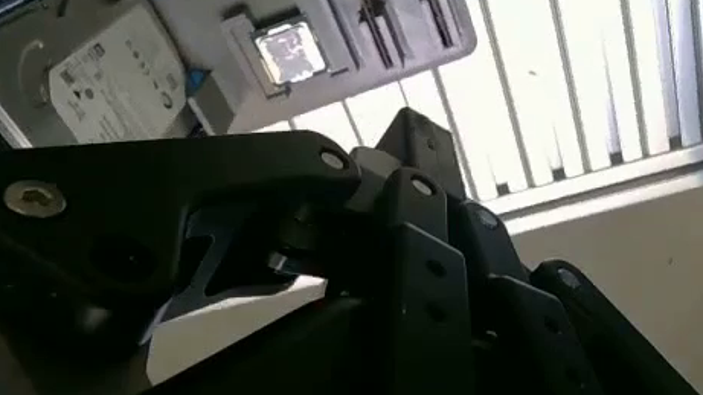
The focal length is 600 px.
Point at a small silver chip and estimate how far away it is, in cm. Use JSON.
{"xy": [292, 55], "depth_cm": 35.4}
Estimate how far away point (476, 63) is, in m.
0.376
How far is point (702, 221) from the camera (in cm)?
134.9
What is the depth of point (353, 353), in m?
0.079
